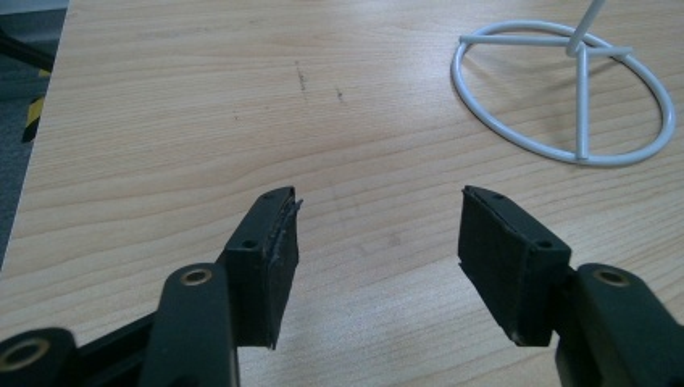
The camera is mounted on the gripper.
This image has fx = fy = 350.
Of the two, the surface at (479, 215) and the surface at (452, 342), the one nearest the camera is the surface at (479, 215).
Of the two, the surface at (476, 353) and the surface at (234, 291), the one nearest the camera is the surface at (234, 291).
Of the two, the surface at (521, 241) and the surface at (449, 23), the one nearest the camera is the surface at (521, 241).
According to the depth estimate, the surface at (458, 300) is 14.9 cm from the camera.
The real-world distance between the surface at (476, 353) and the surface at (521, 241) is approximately 8.4 cm.
